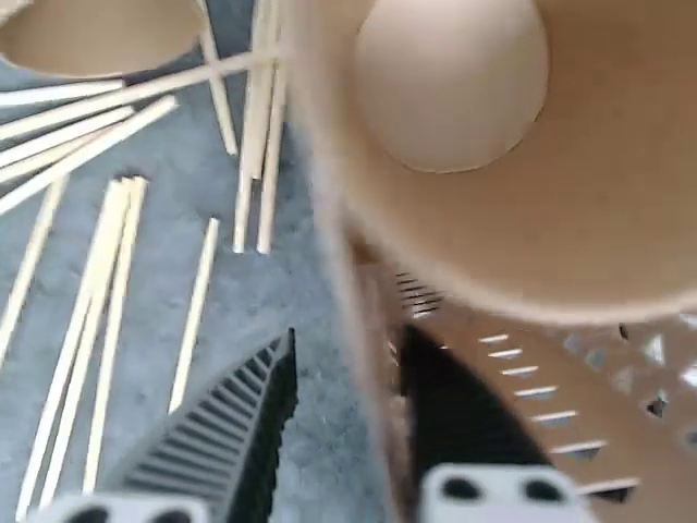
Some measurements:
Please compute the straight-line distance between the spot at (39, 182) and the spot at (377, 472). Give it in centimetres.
Just about 22.0 cm.
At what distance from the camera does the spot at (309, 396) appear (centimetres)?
25.7 cm or so.
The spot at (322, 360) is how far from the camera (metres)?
Roughly 0.250 m from the viewpoint.
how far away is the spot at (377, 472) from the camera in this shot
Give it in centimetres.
Somewhere near 26.9 cm.
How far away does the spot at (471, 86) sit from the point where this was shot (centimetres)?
Its depth is about 19.7 cm.
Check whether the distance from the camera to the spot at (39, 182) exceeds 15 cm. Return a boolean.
True
